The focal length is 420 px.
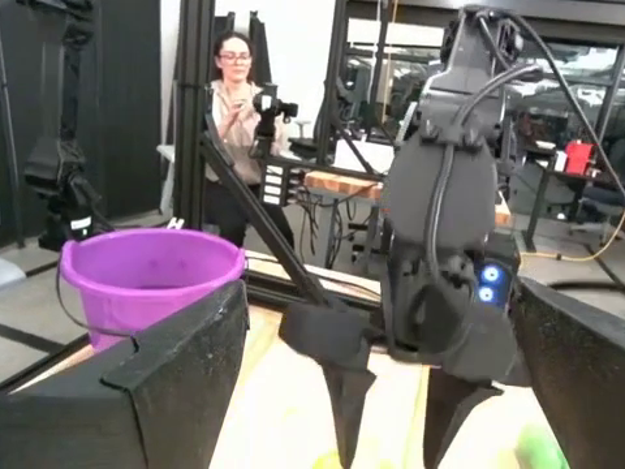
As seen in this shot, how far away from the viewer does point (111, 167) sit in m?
3.050

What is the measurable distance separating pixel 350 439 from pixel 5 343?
1.947m

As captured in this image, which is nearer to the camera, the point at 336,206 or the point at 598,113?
the point at 336,206

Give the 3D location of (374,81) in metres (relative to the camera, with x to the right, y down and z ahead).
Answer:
(0.498, -1.224, 3.327)

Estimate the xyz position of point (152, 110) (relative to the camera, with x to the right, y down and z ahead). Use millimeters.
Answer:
(-1207, -949, 3301)

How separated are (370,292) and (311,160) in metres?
1.189

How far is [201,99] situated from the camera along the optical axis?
57.4cm

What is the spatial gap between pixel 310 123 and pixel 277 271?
1.365m

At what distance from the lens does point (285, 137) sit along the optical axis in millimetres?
1881

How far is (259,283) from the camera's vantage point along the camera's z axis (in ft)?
2.203

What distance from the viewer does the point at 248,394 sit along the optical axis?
0.454 metres

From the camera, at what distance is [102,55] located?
2.798 meters

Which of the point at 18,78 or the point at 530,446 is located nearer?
the point at 530,446

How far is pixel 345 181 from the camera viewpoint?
160.6 cm

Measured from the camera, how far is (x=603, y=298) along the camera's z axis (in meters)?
2.742

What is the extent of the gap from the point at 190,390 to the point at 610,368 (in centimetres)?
7.3
